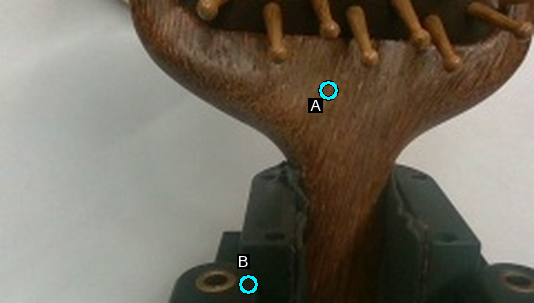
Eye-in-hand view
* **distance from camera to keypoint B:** 68 mm
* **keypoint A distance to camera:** 85 mm
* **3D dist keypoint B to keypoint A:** 37 mm
